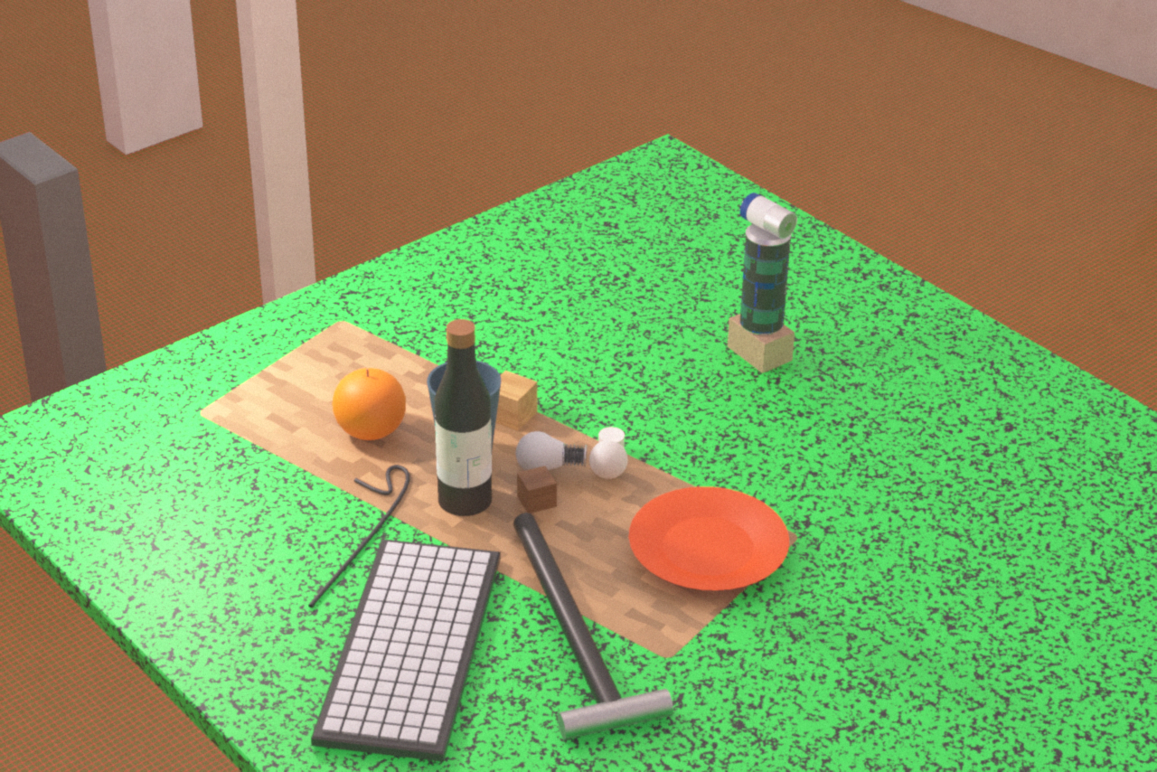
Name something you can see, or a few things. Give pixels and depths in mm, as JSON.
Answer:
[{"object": "cube", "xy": [536, 489], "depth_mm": 2350}, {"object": "keyboard", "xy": [408, 651], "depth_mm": 2162}]

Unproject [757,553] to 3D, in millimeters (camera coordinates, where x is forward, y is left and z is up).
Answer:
(2306, -192, -179)

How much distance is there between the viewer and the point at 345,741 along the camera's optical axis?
6.778 feet

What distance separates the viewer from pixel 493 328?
8.714 feet

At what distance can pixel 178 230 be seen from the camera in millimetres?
4551

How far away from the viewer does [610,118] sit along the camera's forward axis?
496.2 centimetres

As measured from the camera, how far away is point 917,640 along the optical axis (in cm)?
220.9

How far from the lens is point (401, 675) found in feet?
7.001

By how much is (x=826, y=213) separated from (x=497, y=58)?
3.320 ft

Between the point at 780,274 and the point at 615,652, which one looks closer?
the point at 615,652

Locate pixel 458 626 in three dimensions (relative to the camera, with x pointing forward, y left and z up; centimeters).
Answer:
(219.3, 12.2, -24.4)

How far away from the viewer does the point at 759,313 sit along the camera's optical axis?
2.551 metres

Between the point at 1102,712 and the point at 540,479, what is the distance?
0.645 metres

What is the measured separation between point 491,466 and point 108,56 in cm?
261.9

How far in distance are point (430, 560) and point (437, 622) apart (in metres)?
0.098

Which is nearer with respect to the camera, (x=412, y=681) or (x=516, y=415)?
(x=412, y=681)

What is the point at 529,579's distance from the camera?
227.9 cm

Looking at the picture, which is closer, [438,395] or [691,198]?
[438,395]
